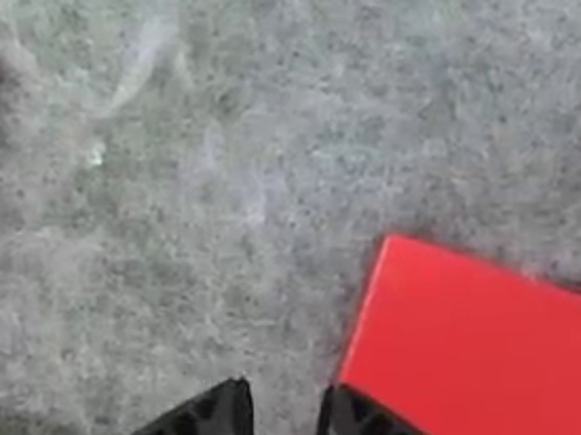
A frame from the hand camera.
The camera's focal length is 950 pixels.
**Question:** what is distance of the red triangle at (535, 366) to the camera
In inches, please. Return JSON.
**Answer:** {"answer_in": 5.9}

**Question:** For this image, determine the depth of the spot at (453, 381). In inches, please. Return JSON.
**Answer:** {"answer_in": 5.9}

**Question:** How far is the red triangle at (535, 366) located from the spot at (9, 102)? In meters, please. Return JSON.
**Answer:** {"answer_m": 0.097}

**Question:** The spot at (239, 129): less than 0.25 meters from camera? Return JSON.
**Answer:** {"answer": true}

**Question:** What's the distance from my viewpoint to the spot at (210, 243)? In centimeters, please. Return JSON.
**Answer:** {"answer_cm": 16.1}

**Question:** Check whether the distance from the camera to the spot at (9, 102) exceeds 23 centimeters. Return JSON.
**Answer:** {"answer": false}

